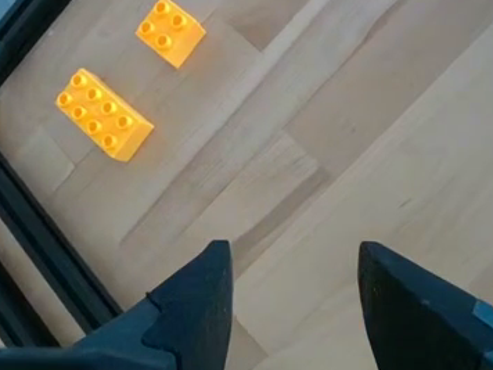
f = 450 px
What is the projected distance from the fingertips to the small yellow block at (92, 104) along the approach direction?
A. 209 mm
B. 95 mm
A
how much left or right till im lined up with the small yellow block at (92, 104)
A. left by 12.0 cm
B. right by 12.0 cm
A
